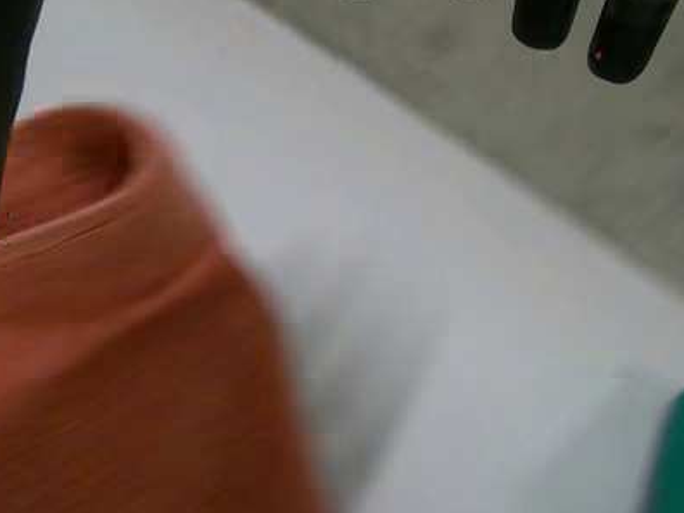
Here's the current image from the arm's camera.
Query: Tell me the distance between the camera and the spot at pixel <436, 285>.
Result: 409 millimeters.
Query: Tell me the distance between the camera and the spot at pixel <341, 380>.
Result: 306 millimeters.
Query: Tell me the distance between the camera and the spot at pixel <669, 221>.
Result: 597 millimeters.
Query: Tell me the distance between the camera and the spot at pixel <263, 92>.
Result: 498 millimeters.
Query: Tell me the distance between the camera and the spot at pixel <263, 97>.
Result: 490 millimeters.
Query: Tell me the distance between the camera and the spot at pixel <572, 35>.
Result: 564 millimeters.
